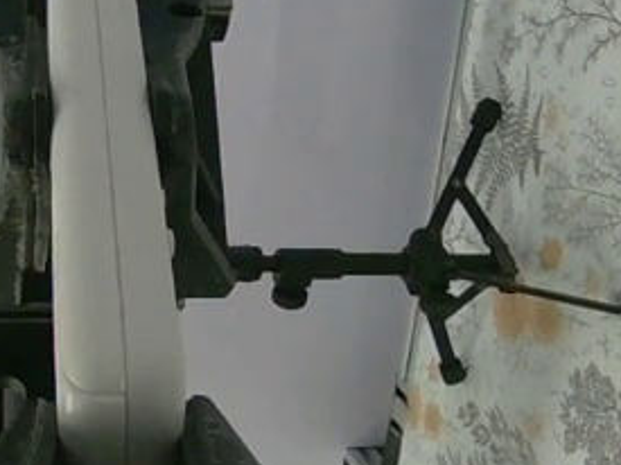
1. How far apart, point to point, are pixel (37, 64) and pixel (398, 199)? [metres] Round it.
Roughly 0.69 metres.
2. Distance to pixel (590, 25) exceeds distance to pixel (161, 258) by how much? [metres] Round it.
0.45 metres.
3. In terms of depth, which comes first from the camera: pixel (342, 138) or pixel (37, 57)?
Pixel (37, 57) is in front.
4. Camera-wise, pixel (37, 64) or pixel (398, 199), which is closer?
Should be pixel (37, 64).
5. Q: distance between pixel (342, 138) and pixel (161, 258)? [metres] Round it.
They're about 0.70 metres apart.
6. Where along the depth axis is pixel (186, 111), counting from the camera? [metres] Round it.
Roughly 0.16 metres.
